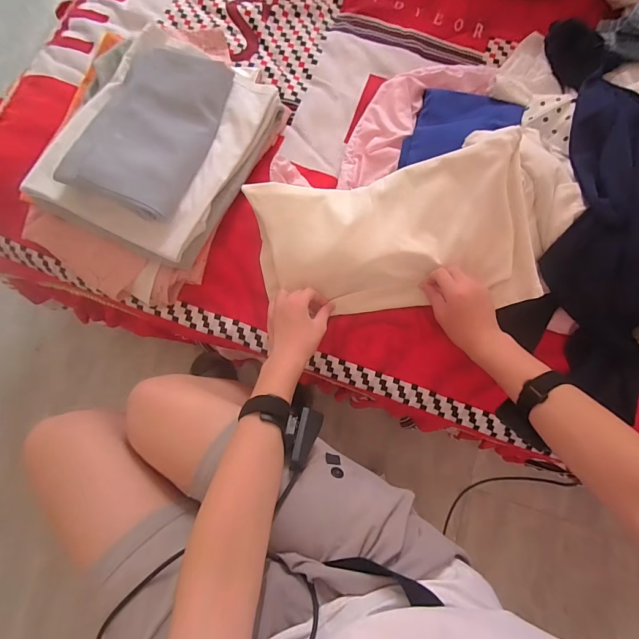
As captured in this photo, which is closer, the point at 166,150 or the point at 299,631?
the point at 299,631

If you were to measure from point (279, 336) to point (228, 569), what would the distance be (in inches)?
10.48

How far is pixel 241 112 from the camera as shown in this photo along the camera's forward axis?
1.883 ft

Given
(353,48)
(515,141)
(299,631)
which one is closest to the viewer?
(299,631)

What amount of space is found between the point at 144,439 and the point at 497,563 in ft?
3.076

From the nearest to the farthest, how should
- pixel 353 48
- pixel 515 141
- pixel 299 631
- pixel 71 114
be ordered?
pixel 299 631
pixel 515 141
pixel 71 114
pixel 353 48

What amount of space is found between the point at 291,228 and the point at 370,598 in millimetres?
461

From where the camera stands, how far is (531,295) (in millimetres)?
507

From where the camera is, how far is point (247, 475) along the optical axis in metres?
0.375

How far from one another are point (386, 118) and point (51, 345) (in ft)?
3.476

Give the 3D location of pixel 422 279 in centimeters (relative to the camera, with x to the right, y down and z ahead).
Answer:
(15.9, -6.2, 55.0)

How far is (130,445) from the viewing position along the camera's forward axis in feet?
1.593

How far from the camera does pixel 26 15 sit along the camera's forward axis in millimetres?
1224

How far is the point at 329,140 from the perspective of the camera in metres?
0.629

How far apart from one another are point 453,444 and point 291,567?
692mm

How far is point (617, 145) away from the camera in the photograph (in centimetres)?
48.7

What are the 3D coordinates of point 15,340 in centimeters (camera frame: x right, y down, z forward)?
(-82.4, 5.6, 101.6)

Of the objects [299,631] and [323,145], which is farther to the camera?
[323,145]

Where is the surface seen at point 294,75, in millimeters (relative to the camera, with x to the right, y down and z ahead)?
(-45, -449, 656)

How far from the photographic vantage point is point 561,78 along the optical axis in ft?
2.021

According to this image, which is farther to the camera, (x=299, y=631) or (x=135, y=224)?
(x=135, y=224)

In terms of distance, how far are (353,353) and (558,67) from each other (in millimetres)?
613

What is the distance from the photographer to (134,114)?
522mm
